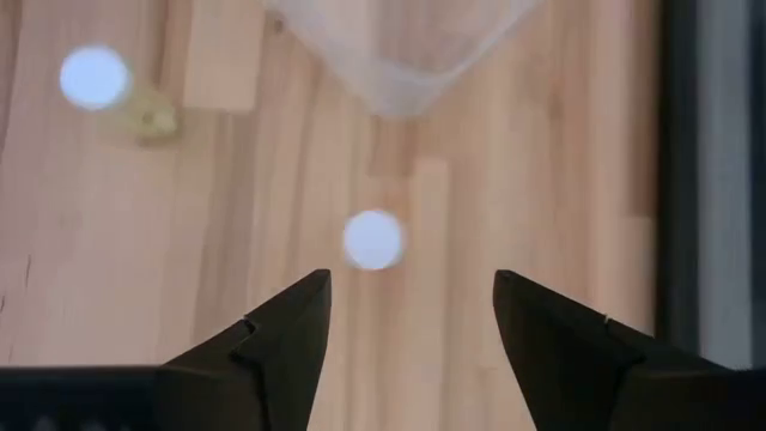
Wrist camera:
[INFO] the white cap at (97, 78) side relative to gripper (left/right): left
[INFO] the white cap at (97, 78) offset from fingertips along pointing direction: 8 centimeters
